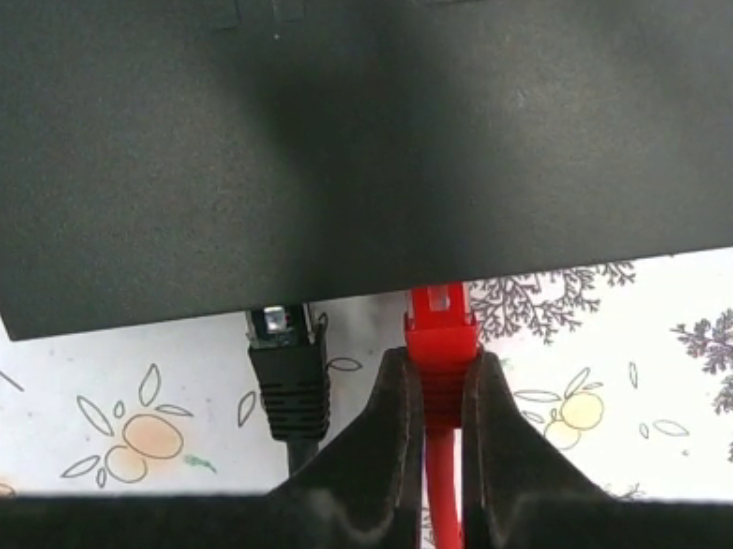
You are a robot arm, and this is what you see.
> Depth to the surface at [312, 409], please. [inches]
It's 5.9 inches away.
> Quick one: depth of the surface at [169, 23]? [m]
Its depth is about 0.106 metres.
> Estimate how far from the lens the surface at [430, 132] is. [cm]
Depth: 11.1 centimetres.
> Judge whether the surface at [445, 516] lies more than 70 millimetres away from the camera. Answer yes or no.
Yes
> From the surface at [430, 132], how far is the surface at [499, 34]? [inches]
Somewhere around 0.7 inches.
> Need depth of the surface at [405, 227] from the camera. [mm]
The surface at [405, 227] sits about 117 millimetres away.
